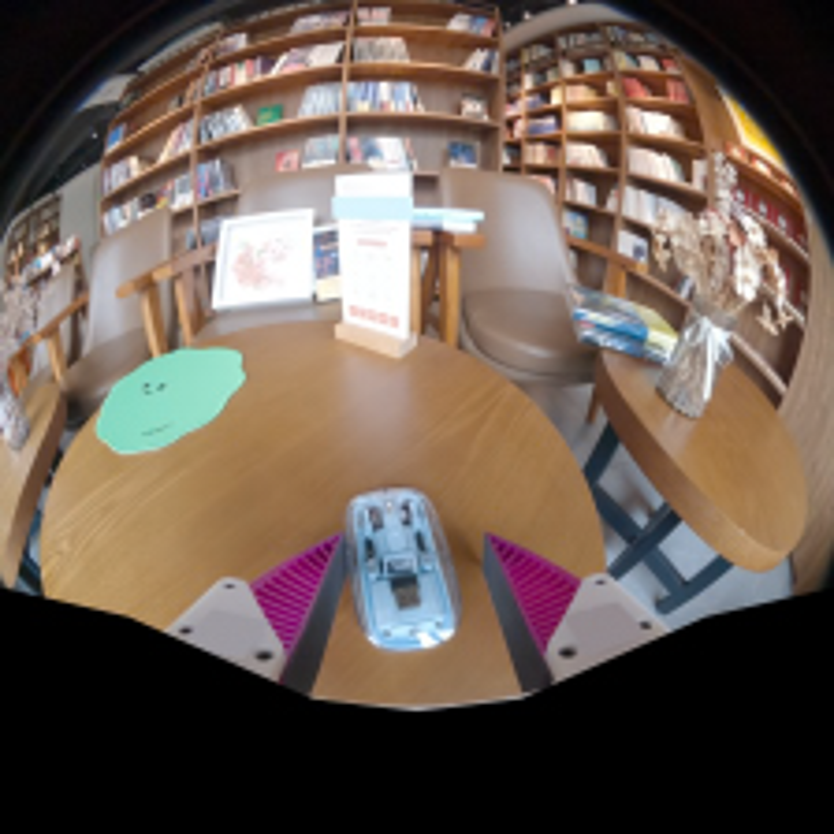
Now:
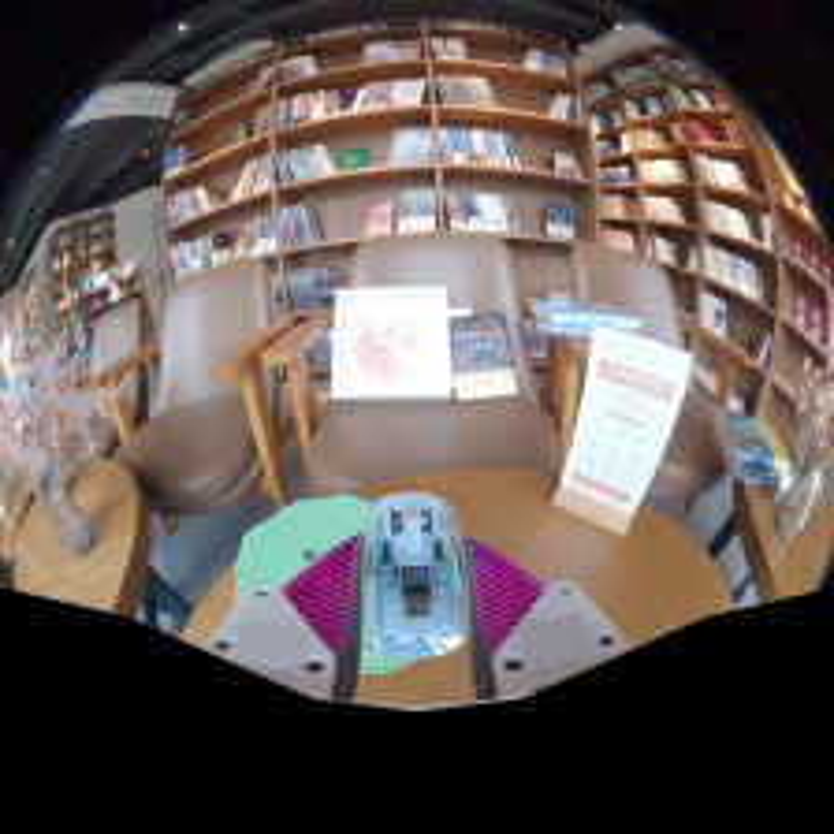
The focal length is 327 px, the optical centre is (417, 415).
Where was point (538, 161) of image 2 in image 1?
[447, 108]
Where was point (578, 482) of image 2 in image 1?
[354, 314]
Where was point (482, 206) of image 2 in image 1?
[381, 147]
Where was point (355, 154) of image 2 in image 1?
[270, 111]
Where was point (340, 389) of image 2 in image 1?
[220, 300]
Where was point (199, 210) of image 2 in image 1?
[129, 177]
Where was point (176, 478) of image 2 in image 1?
[90, 389]
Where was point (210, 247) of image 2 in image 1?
[136, 208]
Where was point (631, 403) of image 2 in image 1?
[372, 228]
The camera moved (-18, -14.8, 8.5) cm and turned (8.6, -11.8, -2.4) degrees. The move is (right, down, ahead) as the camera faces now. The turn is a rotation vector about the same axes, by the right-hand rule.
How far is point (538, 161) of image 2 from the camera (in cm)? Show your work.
Match in image 1: (447, 108)
Lens distortion: too large to triangulate
Depth: about 141.1 cm
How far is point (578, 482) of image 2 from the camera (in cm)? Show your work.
Match in image 1: (354, 314)
Lens distortion: too large to triangulate
Depth: about 34.6 cm
